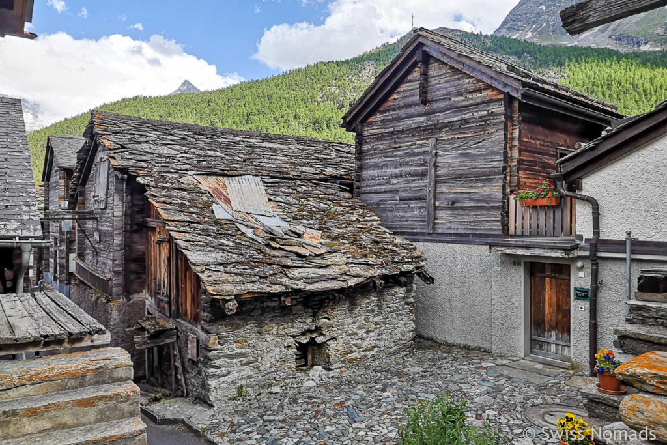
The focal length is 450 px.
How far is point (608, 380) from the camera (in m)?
5.844
